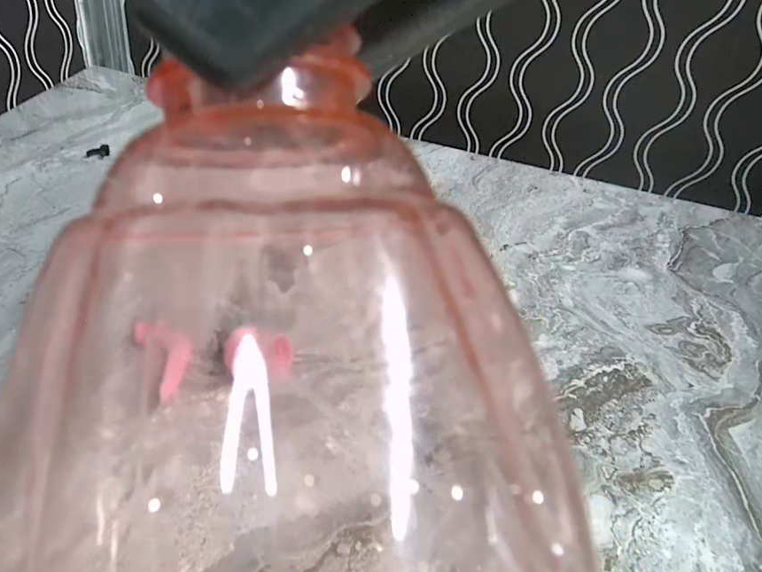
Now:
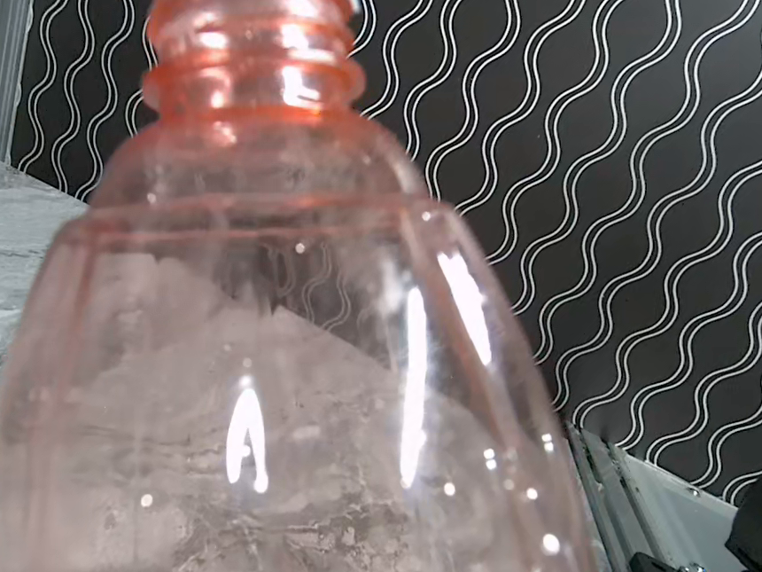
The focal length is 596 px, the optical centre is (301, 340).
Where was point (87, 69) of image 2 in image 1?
out of view
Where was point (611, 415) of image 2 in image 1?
out of view
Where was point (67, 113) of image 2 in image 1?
out of view
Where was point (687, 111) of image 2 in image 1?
out of view
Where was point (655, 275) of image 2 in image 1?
out of view
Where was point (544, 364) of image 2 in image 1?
out of view
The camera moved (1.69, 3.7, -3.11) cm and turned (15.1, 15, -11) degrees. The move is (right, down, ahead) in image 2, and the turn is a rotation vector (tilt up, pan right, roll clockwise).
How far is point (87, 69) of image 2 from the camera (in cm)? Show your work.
Match in image 1: out of view, so can't triangulate
Depth ≈ 65.6 cm
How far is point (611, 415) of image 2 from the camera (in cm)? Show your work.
Match in image 1: out of view, so can't triangulate
Depth ≈ 62.1 cm
